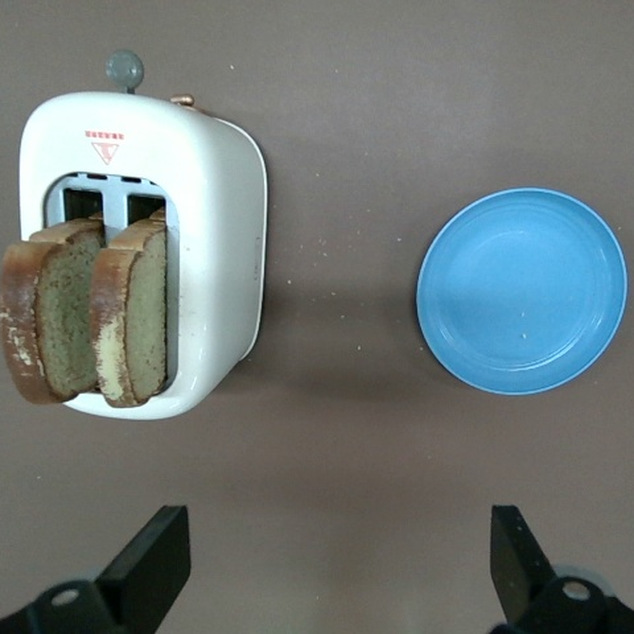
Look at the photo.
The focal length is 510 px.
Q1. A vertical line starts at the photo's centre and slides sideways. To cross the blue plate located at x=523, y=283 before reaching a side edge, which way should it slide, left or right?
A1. right

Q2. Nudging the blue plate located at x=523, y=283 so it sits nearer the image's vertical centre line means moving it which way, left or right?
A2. left

